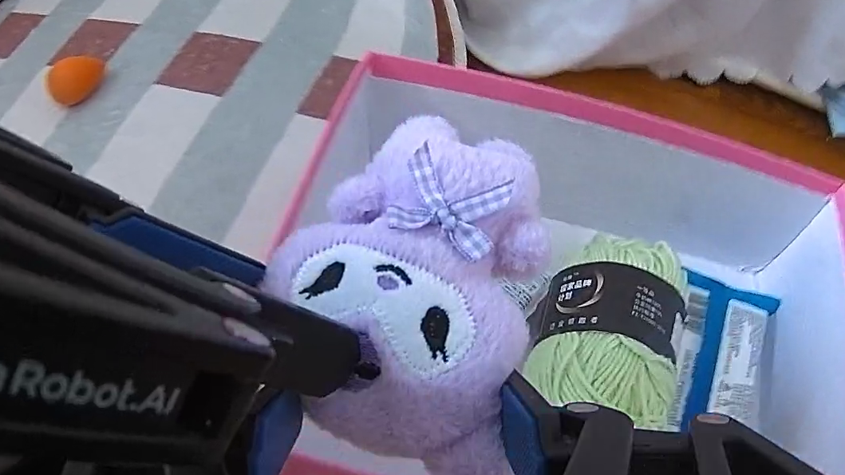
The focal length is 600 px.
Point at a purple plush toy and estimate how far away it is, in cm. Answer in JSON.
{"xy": [437, 218], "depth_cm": 14.7}
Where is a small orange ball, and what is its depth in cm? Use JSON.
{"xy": [73, 77], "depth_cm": 41.7}
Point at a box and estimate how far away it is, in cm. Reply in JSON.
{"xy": [748, 218], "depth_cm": 31.5}
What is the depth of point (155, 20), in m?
0.491
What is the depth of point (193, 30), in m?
0.480
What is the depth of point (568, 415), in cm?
10.1
